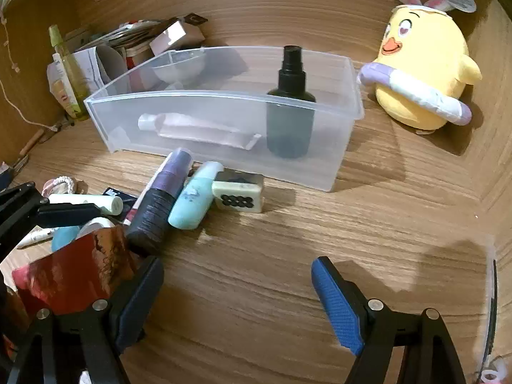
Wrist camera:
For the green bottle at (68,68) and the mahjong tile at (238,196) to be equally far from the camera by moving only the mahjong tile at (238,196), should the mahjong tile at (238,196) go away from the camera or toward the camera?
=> away from the camera
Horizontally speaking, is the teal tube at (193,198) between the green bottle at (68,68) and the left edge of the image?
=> no
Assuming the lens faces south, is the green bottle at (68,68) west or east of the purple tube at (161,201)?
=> east
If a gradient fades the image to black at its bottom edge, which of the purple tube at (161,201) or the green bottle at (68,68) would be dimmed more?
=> the purple tube
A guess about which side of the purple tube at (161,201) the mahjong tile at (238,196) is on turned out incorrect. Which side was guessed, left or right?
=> left
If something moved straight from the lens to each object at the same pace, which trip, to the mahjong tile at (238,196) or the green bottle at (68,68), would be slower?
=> the green bottle
